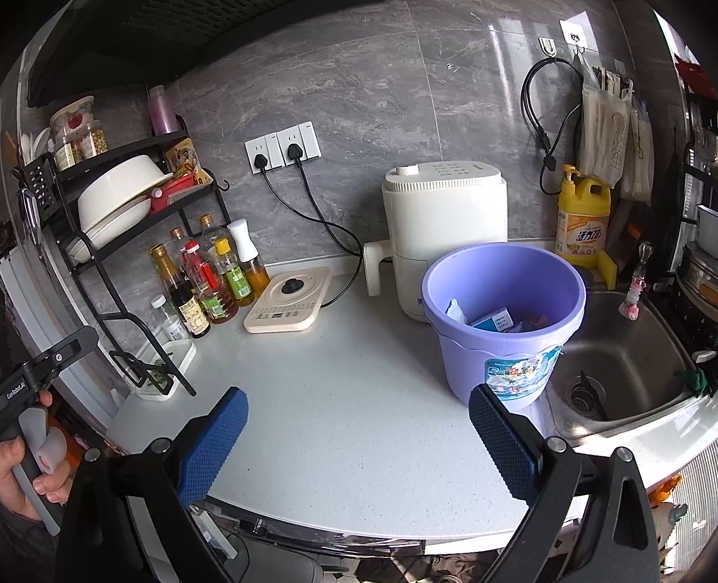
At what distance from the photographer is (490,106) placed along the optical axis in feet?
1.488

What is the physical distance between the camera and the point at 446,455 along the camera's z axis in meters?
0.292

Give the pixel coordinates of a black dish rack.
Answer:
[104,274]

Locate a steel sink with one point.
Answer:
(623, 364)

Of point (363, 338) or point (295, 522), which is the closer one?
point (295, 522)

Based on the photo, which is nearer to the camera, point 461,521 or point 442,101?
point 461,521

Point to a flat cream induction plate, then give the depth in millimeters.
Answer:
(289,304), 610 millimeters

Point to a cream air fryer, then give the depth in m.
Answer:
[442, 231], 0.392 m

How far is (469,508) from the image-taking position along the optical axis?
22.6 centimetres

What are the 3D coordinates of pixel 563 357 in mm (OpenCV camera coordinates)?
(333, 103, 361)

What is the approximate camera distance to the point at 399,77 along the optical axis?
457mm

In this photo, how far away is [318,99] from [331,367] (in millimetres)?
552

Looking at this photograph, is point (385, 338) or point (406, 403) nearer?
point (406, 403)

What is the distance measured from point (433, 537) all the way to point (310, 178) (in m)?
0.695

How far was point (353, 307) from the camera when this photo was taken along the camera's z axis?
1.969 feet

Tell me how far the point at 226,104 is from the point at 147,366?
2.059 feet

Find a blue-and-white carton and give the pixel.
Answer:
(492,323)

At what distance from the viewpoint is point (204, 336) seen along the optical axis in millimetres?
629

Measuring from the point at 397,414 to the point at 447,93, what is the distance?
1.989ft

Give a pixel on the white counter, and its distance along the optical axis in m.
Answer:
(357, 405), 0.389 m

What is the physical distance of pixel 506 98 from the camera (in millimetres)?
433

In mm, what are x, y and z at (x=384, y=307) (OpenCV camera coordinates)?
(53, 33, 577)

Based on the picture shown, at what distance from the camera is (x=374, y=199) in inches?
24.54
